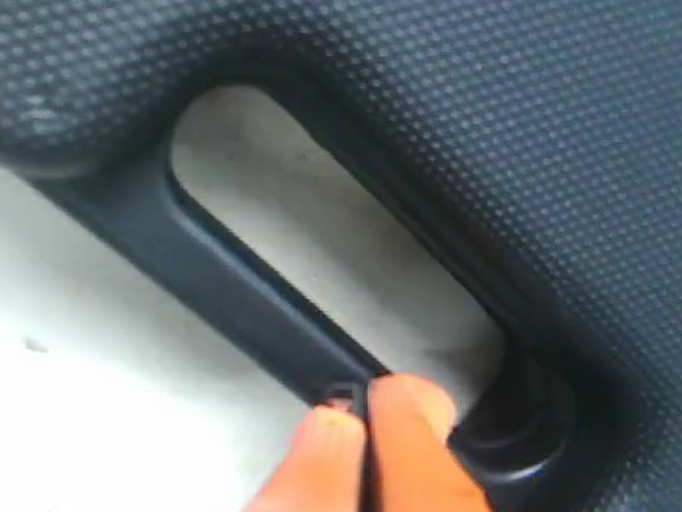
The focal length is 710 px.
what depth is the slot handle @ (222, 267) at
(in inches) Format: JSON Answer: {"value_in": 4.6}
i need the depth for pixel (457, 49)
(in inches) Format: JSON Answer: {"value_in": 4.2}
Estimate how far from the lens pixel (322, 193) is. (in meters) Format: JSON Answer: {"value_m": 0.156}
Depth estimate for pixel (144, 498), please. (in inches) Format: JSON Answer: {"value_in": 6.4}
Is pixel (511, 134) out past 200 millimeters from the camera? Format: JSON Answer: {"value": false}
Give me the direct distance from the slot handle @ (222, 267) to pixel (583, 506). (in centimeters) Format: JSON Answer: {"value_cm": 8.0}
